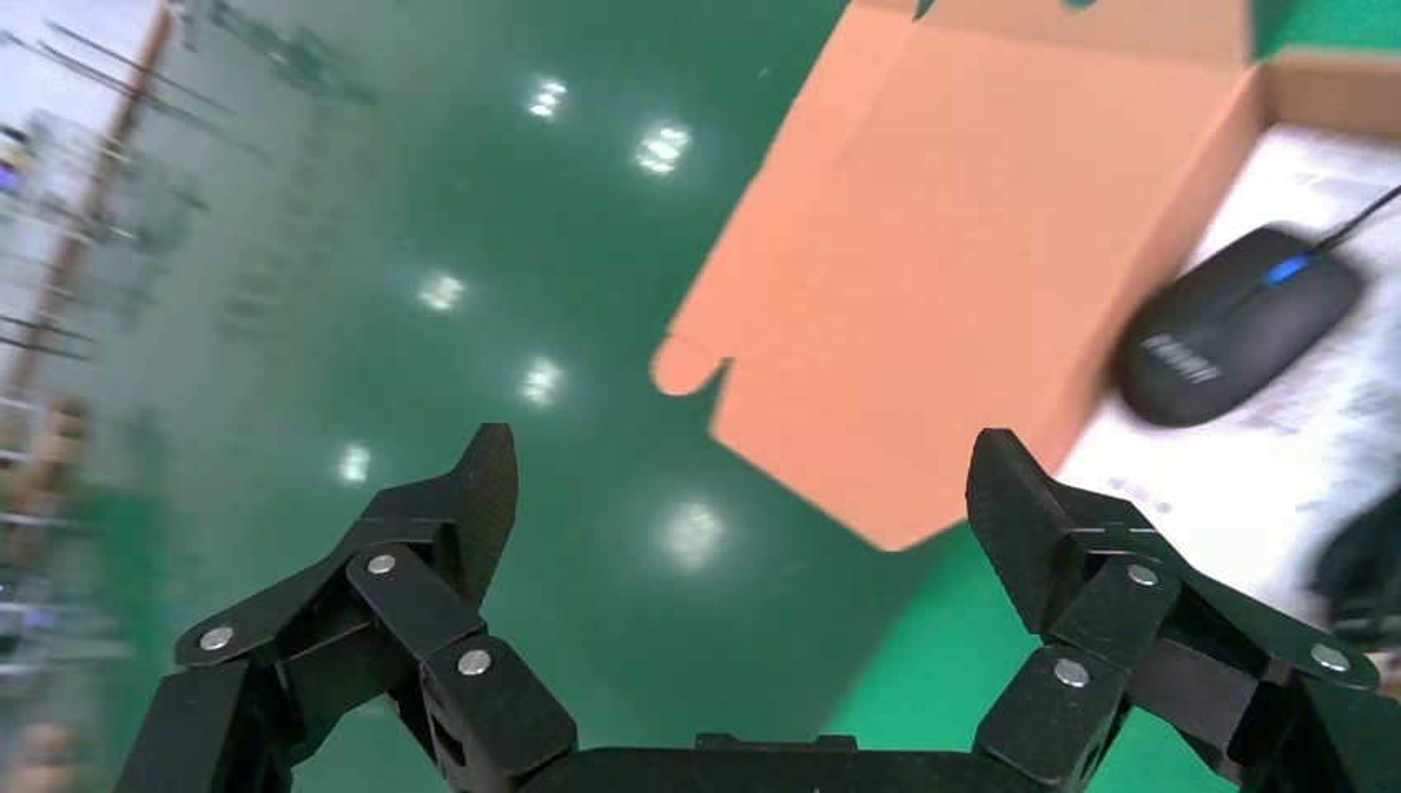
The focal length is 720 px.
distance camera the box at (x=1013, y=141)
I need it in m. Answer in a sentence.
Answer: The estimated depth of the box at (x=1013, y=141) from the camera is 0.410 m.
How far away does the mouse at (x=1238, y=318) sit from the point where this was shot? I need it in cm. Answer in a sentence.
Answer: In this image, the depth of the mouse at (x=1238, y=318) is roughly 32.4 cm.
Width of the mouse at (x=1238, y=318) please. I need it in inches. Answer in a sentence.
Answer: The breadth of the mouse at (x=1238, y=318) is about 2.4 in.
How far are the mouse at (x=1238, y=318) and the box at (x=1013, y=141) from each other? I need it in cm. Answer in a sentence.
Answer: A straight line from the mouse at (x=1238, y=318) to the box at (x=1013, y=141) would be 15.6 cm long.
